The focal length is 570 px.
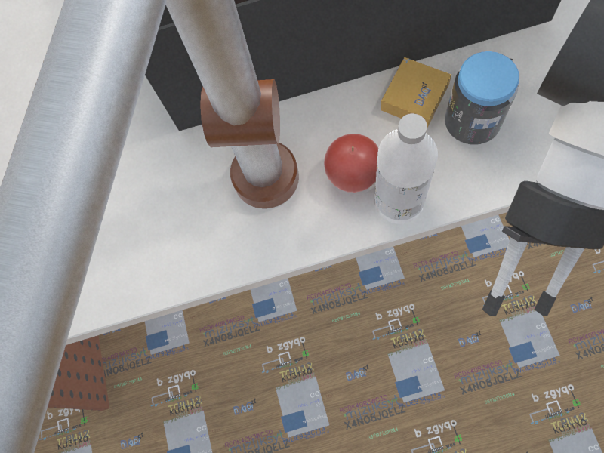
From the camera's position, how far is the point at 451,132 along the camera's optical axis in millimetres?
823

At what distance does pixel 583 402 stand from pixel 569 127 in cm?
107.1

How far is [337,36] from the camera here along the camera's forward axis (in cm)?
77.4

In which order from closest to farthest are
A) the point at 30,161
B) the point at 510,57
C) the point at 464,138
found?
1. the point at 30,161
2. the point at 464,138
3. the point at 510,57

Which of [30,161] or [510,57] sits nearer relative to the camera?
[30,161]

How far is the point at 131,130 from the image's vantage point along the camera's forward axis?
34.93 inches

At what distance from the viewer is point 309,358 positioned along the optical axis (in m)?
1.41

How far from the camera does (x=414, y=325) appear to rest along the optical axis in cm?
141.0

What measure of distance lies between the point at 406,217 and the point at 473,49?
1.004 feet

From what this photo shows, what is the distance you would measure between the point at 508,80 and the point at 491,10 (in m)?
0.16

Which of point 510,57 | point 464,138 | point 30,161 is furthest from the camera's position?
point 510,57

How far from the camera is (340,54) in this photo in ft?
2.67

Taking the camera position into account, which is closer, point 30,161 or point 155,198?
point 30,161

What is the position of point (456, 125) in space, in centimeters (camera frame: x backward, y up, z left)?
(-79.6, 14.1, -21.6)

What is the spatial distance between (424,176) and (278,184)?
0.729 feet

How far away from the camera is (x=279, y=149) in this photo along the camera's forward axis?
0.81m

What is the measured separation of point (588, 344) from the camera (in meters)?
1.36

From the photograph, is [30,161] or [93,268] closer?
[30,161]

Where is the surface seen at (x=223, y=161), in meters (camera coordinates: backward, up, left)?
(-0.855, 0.098, 0.118)

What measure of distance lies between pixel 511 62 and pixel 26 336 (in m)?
0.66

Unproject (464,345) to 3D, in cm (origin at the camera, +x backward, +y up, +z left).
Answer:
(-138.3, -28.8, -39.5)

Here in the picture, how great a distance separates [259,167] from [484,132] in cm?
31.4

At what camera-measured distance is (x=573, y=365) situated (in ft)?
4.41
